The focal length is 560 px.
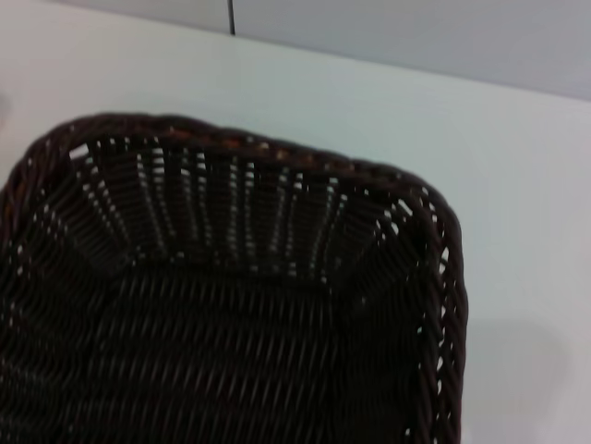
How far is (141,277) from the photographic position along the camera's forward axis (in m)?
0.360

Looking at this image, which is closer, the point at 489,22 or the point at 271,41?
the point at 489,22

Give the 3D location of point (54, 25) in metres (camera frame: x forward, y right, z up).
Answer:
(0.476, -0.209, 0.167)

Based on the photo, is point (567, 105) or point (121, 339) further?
point (567, 105)

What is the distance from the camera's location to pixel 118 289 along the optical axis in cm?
35.4

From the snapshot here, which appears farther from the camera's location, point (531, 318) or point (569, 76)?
point (569, 76)

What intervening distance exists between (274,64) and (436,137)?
144 millimetres

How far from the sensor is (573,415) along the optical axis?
338mm

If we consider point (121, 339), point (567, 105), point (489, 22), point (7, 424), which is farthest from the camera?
point (567, 105)

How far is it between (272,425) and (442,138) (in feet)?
0.814

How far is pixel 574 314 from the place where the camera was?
0.370 metres

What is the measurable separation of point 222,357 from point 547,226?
0.243 meters

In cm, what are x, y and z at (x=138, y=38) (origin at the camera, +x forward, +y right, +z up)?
(47.2, -13.6, 15.5)

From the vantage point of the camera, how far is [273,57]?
463mm

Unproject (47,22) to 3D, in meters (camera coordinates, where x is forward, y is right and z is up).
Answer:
(0.478, -0.215, 0.170)

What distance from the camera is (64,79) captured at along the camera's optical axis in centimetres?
44.4

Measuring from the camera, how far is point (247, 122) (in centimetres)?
42.8

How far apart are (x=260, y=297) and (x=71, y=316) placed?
11.2 centimetres

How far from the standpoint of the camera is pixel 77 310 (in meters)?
0.330

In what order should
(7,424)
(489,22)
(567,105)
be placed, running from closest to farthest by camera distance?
(7,424), (489,22), (567,105)

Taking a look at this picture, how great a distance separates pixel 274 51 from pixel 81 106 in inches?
6.26

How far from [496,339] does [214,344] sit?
177 mm

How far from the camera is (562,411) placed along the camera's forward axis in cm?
33.8
